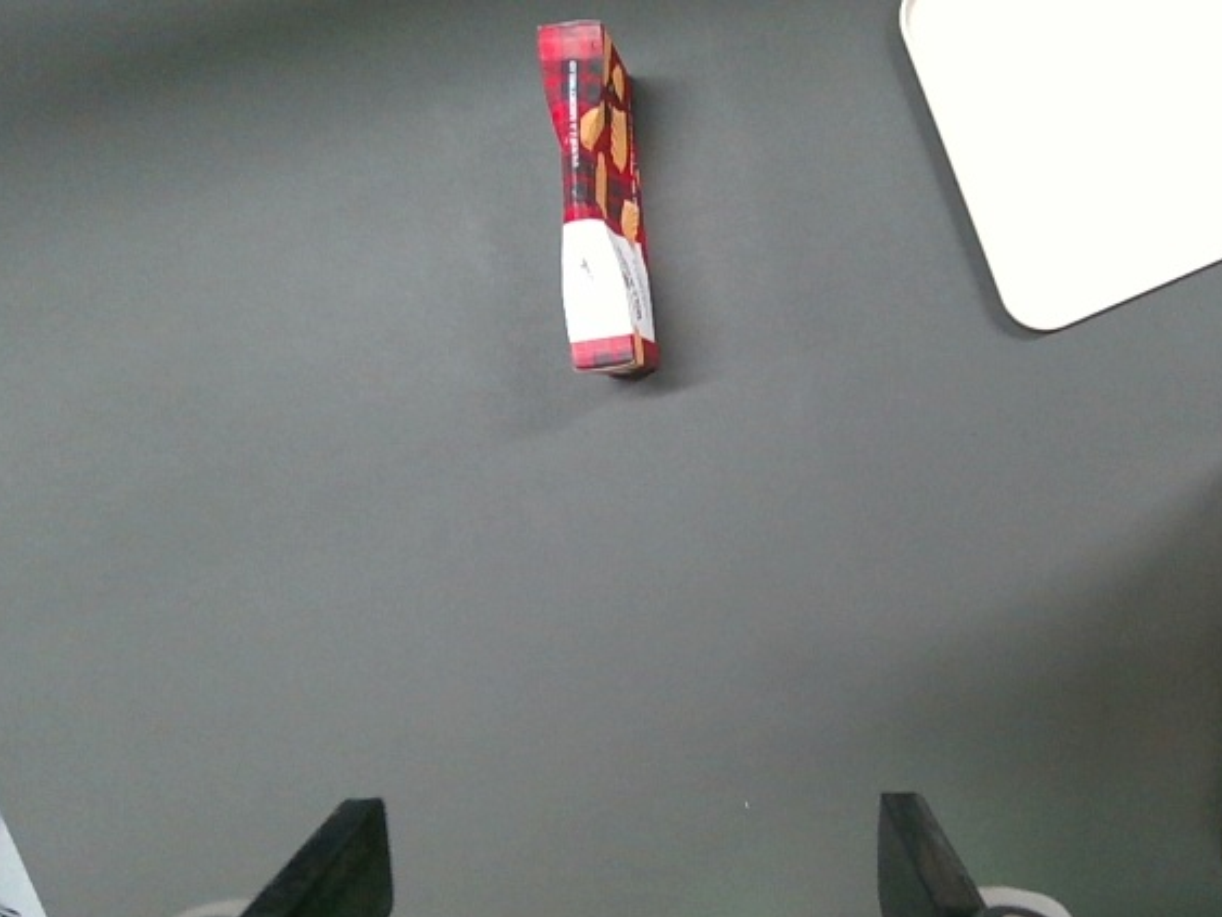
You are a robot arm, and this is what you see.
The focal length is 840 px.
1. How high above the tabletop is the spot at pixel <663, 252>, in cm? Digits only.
0.0
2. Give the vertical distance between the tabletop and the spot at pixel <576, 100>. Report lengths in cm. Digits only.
9.1
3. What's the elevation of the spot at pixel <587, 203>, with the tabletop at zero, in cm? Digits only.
8.8
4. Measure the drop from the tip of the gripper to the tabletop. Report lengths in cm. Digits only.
49.1
